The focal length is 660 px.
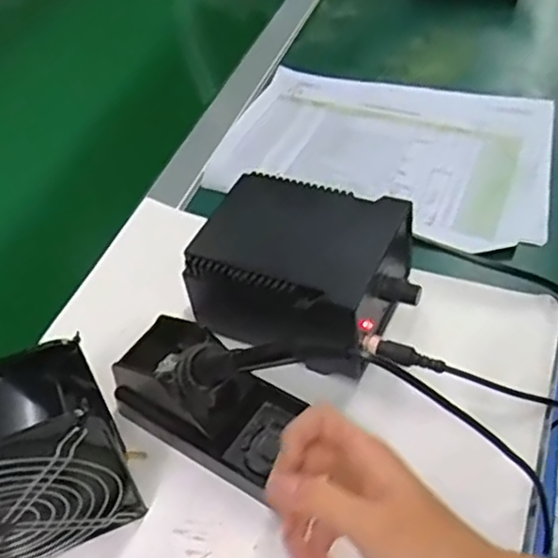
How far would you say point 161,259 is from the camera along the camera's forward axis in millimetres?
582

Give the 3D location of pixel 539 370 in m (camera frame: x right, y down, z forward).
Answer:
(0.210, 0.075, 0.537)

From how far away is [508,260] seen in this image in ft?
1.87

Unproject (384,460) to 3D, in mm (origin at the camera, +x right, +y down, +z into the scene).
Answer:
(55, 96, 345)

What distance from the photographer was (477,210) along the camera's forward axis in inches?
23.47

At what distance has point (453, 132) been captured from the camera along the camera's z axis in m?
0.66

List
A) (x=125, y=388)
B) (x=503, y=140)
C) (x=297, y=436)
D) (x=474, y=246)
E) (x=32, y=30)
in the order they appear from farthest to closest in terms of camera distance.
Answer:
(x=32, y=30) → (x=503, y=140) → (x=474, y=246) → (x=125, y=388) → (x=297, y=436)

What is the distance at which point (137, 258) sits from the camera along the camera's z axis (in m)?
0.59

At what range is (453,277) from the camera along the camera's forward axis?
55.2cm

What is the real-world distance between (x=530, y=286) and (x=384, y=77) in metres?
0.33

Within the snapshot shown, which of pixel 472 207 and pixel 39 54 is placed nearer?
pixel 472 207

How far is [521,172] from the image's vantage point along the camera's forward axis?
0.63 metres

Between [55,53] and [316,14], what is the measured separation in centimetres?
40.8

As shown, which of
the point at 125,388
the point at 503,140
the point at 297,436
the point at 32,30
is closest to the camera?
the point at 297,436

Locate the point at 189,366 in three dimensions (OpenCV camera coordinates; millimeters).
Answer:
(-58, 57, 424)

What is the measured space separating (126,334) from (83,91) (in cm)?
61.2

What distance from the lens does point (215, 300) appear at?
50.1cm

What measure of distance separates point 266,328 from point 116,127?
658 millimetres

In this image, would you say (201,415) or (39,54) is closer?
(201,415)

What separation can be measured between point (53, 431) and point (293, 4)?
0.66 m

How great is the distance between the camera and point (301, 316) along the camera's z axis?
0.47 meters

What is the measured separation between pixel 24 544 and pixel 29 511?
0.105 ft
